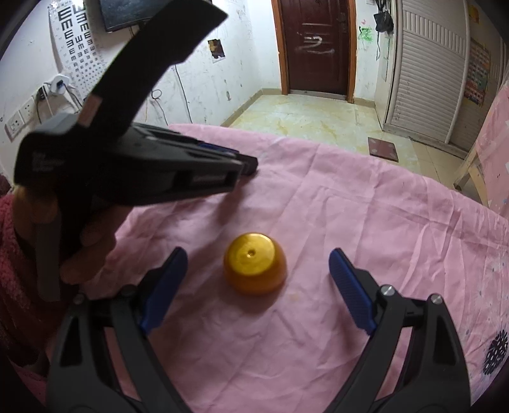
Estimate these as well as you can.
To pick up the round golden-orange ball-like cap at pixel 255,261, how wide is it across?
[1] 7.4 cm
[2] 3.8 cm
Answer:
[2] 3.8 cm
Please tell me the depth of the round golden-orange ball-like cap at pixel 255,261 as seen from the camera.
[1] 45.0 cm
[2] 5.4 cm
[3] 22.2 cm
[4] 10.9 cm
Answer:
[4] 10.9 cm
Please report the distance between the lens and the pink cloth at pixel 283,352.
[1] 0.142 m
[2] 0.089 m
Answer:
[2] 0.089 m
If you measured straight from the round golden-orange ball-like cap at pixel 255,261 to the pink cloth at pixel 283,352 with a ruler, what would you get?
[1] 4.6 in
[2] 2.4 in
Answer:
[2] 2.4 in
